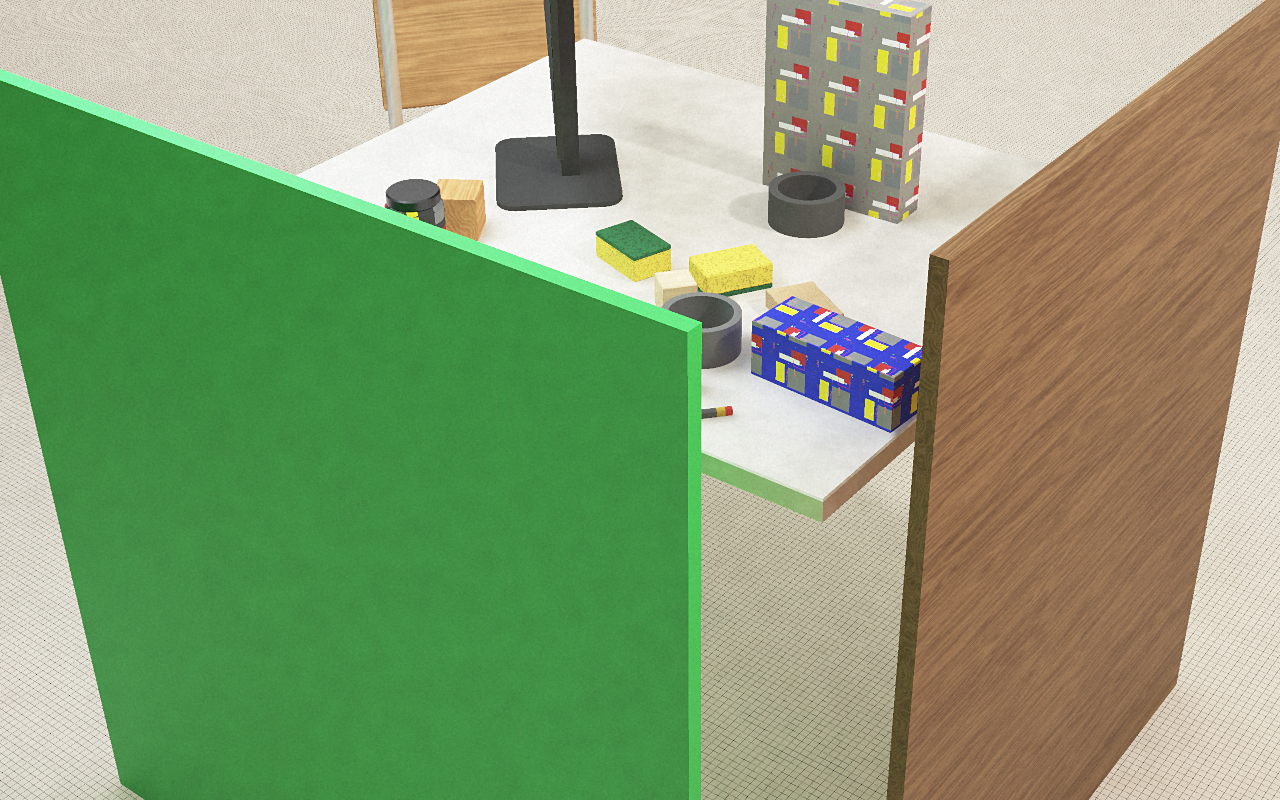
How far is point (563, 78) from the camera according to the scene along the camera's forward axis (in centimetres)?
236.9

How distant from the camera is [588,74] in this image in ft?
9.113

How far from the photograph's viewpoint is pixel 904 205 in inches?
91.61

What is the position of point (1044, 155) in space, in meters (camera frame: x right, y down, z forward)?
(0.992, -0.600, 4.383)

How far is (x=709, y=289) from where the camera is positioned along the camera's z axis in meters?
2.156

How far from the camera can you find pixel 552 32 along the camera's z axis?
2.079 metres

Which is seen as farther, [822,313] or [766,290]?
[766,290]

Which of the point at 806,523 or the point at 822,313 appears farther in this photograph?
the point at 806,523

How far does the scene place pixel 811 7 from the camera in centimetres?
225.8

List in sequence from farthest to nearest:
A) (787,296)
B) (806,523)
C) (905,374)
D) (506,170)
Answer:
1. (806,523)
2. (506,170)
3. (787,296)
4. (905,374)

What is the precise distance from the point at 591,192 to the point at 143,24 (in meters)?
3.281

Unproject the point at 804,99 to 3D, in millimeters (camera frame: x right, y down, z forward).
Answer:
(214, -392, 2329)

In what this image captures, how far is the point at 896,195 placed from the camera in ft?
7.571

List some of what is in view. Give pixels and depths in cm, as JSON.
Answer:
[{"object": "battery", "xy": [717, 412], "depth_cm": 193.9}, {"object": "box", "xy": [838, 362], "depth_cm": 192.1}]

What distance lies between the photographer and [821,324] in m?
1.972

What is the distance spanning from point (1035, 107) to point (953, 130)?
10.63 inches

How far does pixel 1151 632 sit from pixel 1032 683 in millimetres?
450

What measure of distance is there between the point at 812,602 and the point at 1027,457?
42.77 inches
